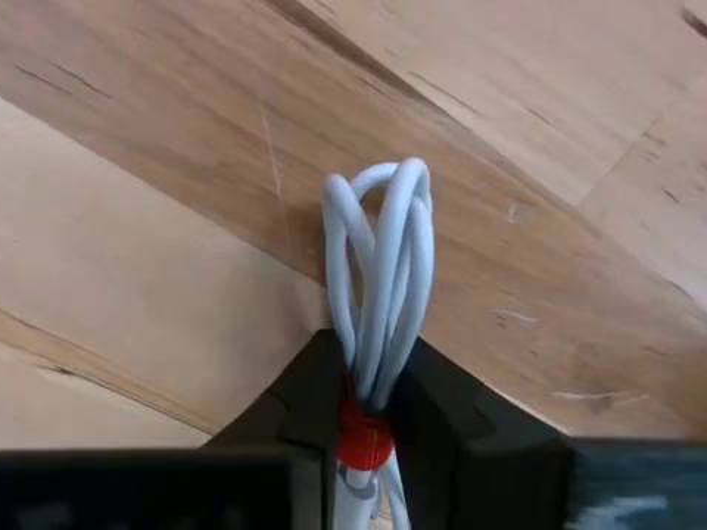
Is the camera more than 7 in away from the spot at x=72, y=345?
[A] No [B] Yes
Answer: A
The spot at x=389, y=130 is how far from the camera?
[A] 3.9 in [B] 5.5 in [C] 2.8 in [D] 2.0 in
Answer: A
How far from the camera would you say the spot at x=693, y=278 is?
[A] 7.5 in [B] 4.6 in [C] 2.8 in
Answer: B
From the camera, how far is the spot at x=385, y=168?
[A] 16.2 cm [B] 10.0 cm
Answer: B
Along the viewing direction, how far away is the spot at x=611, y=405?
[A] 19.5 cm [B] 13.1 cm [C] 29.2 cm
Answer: B
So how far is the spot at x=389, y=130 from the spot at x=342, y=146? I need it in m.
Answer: 0.010 m.
